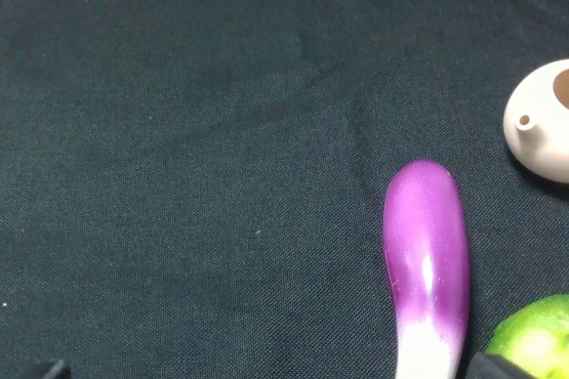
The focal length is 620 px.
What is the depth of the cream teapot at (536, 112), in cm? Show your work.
Physical span ≈ 7.0 cm
Opposite edges: (536, 70), (536, 173)
Span in the image = 173 - 70 = 103 px
Distance from the camera = focal length · physical span / span in the image = 620 · 7.0 / 103 = 42.1 cm
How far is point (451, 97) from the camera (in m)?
0.480
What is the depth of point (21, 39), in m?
0.529
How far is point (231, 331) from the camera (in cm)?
38.4
